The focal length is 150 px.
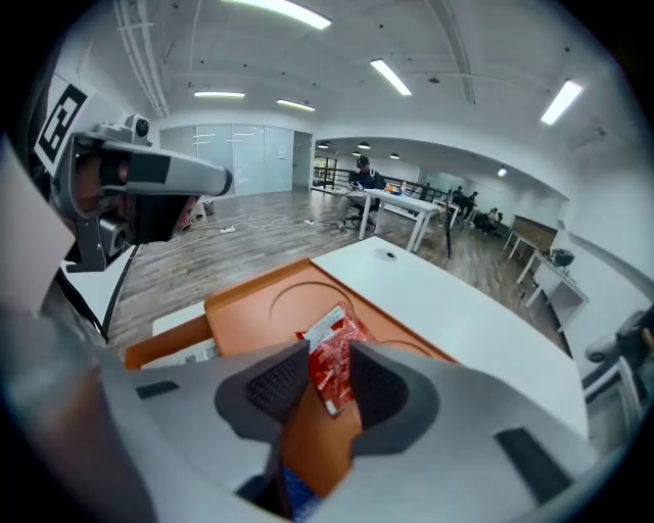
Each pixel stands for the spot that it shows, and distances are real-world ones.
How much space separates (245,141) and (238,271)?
4.73 meters

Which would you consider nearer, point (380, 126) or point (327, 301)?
point (327, 301)

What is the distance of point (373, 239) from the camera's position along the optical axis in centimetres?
48.3

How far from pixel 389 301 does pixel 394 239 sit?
2471 mm

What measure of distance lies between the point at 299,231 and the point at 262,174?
145.65 inches

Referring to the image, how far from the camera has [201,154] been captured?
9.869 ft

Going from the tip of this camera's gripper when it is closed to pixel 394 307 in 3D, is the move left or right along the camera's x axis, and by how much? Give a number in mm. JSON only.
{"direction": "right", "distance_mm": 125}

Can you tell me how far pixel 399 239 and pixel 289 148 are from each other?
4.97 metres

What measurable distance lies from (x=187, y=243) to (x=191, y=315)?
7.781 ft

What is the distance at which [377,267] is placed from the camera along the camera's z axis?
0.36m

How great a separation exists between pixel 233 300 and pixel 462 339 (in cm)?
34.6

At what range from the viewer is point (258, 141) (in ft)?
12.62

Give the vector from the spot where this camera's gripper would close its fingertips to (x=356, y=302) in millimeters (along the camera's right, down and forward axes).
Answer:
(35, -14, 50)

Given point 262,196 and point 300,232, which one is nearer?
point 300,232

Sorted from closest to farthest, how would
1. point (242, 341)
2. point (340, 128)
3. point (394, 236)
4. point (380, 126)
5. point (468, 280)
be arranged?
1. point (242, 341)
2. point (468, 280)
3. point (394, 236)
4. point (380, 126)
5. point (340, 128)

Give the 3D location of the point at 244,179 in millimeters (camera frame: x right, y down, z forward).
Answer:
(-2668, -2737, 4162)

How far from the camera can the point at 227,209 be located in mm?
2991

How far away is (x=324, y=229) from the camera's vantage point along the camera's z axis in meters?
2.52

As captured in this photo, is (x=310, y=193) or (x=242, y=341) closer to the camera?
(x=242, y=341)

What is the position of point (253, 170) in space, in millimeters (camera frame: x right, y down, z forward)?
(-2412, -3073, 4213)

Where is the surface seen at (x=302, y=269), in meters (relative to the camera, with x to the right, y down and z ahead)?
(-0.034, 0.005, 0.196)

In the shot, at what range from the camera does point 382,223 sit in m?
3.13

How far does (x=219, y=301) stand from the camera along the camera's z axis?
133 mm

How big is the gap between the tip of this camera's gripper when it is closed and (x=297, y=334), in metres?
0.03

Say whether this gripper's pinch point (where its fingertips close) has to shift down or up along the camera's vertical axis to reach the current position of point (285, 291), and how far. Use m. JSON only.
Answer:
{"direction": "up", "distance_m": 0.025}

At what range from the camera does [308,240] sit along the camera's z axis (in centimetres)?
211.4

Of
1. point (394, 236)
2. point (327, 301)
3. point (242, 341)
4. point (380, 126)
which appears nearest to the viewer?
point (242, 341)
